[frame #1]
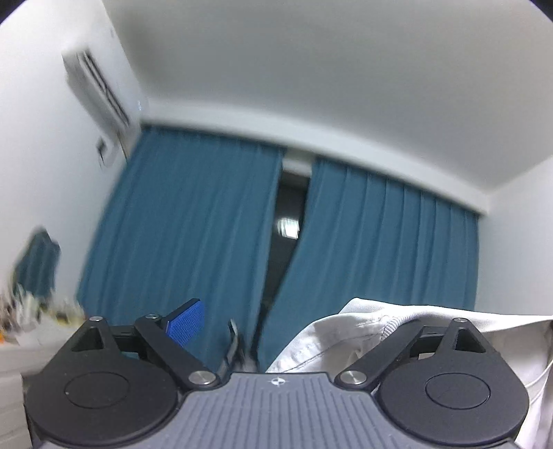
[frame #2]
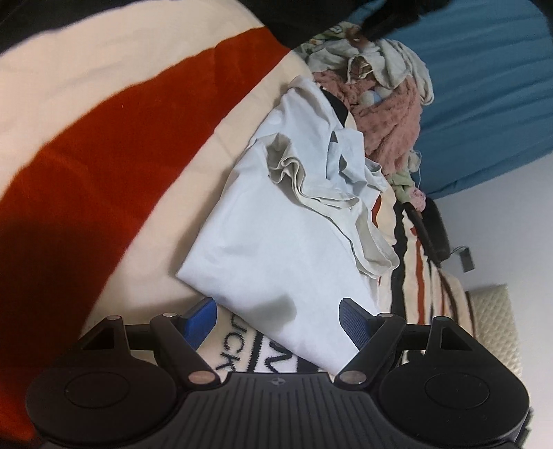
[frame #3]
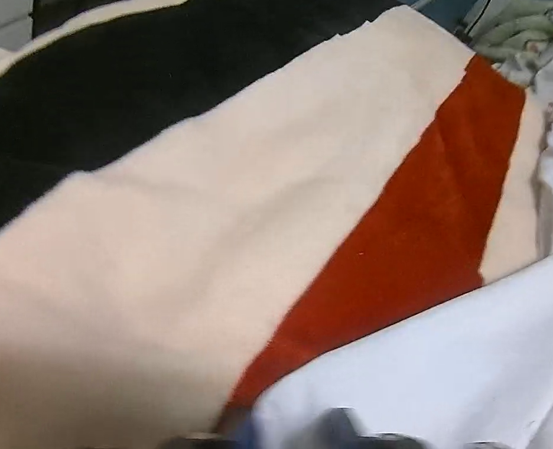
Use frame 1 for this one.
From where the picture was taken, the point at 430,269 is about 1.81 m away.
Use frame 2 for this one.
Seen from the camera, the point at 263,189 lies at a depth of 0.23 m.
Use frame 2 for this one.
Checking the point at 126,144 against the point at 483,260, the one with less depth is the point at 126,144.
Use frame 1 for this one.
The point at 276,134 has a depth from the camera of 1.75 m.
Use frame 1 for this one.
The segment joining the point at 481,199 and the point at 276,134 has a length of 1.93 m.
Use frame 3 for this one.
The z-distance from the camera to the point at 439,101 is 0.36 m.
